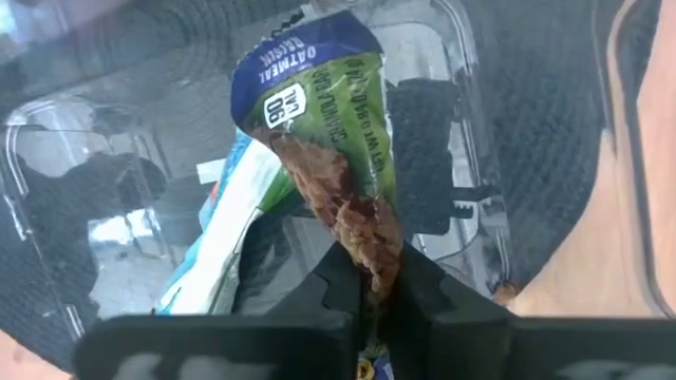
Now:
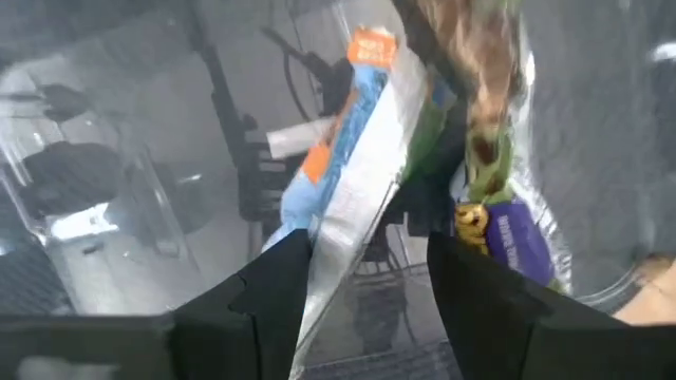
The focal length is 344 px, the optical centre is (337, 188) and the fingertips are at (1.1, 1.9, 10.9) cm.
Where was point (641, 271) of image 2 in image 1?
[497, 295]
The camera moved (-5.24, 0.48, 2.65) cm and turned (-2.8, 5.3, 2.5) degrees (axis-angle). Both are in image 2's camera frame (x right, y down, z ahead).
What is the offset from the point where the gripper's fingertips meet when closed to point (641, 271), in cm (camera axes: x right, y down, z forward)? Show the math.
In image 1: (497, 295)
Lens distortion: small
Corrected for the turn = (497, 295) rotated by (2.8, -5.3, -2.5) degrees = (462, 267)
Shift in x = 462 - 641 = -179 px
Pixels from centre = 462 - 337 = 125 px
Depth = (focal length * move right - pixels from centre * move ahead) / shift = (344 * (-5.24) - 125 * 2.65) / (-179) = (-1802.56 - 331.25) / (-179) = -2133.81 / (-179) = 11.9 cm
Right of the camera: about 10.7 cm
Down from the camera: about 2.9 cm
From the fingertips = (right, down, depth) - fingertips = (10.7, 2.9, 11.9) - (1.1, 1.9, 10.9) = (9.6, 1.0, 1.0) cm
Between the fingers? no
